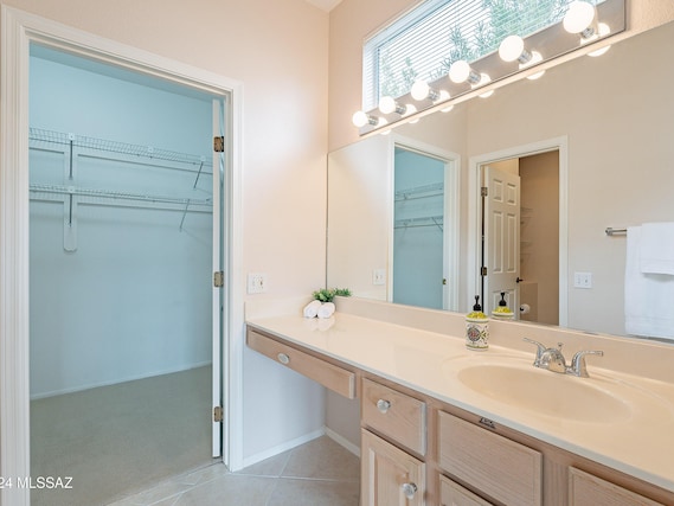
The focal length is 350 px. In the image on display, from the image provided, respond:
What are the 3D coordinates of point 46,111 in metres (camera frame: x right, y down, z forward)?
(-2.33, -1.14, 2.86)

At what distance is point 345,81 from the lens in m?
2.18

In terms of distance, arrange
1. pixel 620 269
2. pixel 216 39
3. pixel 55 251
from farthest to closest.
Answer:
pixel 55 251 > pixel 216 39 > pixel 620 269

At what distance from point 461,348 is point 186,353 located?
308 cm

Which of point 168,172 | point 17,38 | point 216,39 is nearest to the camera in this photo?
point 17,38

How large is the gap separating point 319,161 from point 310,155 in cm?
7

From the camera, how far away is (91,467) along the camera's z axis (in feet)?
6.42

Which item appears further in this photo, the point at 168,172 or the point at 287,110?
the point at 168,172

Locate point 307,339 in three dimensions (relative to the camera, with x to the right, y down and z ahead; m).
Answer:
(-0.13, 0.39, 1.55)

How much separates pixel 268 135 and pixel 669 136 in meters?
1.78

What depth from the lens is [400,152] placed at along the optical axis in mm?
1894

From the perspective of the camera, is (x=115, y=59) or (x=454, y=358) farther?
(x=115, y=59)

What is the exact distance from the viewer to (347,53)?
2.16 meters

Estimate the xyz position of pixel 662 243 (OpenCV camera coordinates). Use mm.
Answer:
(988, -29, 1012)

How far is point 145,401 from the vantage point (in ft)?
9.29

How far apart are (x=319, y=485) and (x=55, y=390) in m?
2.50

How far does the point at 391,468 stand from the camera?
1.11 metres

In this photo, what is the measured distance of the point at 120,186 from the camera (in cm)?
318

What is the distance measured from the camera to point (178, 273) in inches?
139

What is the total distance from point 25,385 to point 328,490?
4.69 feet

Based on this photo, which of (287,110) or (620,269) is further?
(287,110)

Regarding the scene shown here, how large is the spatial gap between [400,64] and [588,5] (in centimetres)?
95

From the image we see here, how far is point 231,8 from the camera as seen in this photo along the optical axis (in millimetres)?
1902
